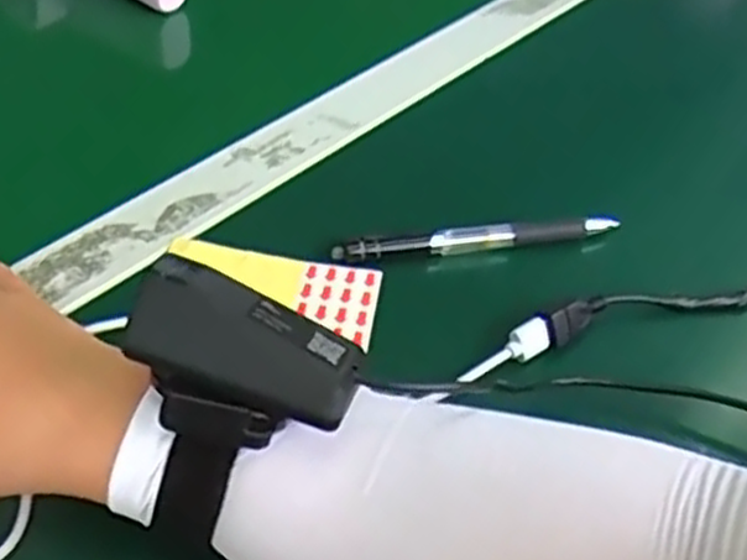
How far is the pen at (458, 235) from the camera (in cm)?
43.1
